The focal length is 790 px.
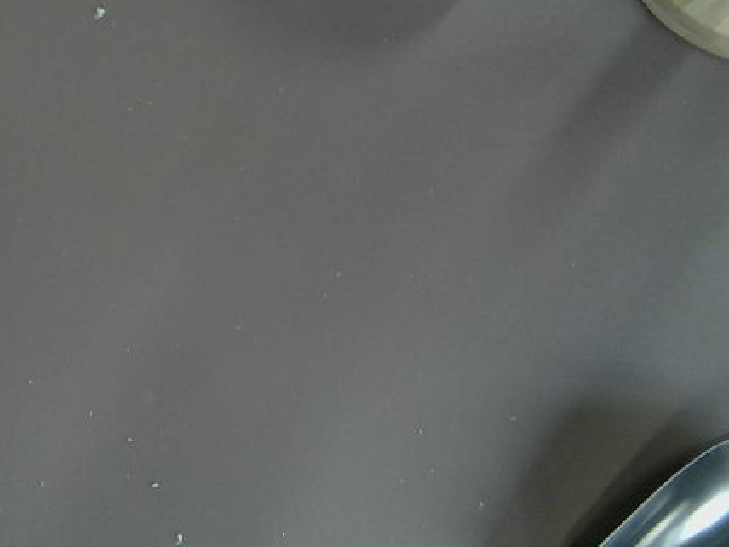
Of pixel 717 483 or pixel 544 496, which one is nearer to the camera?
pixel 717 483

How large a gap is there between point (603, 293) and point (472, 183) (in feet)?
0.266

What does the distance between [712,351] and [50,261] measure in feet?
1.045

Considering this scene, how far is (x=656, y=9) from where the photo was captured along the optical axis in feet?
1.263

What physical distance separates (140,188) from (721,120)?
0.282 metres

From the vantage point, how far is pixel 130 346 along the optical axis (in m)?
0.372

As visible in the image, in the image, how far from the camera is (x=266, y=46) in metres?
0.381

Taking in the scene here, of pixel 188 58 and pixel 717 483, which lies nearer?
pixel 717 483

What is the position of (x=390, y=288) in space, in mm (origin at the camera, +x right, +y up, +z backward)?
(12, -7, -378)

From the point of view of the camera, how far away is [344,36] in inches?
15.07

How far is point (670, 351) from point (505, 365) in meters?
0.078

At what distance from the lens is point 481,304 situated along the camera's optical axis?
1.244 ft

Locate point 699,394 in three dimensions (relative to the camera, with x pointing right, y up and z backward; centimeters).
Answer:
(15.7, -5.7, -38.1)

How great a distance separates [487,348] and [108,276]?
0.607 feet

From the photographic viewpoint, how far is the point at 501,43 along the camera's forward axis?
38.5cm

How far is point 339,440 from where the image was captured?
14.72 inches

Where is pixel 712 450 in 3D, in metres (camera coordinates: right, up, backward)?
(0.148, -0.075, -0.347)

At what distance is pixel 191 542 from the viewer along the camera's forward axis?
0.370 metres

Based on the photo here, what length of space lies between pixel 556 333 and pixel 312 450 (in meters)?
0.128

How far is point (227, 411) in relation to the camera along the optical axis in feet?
1.222

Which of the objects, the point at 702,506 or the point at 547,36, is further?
the point at 547,36
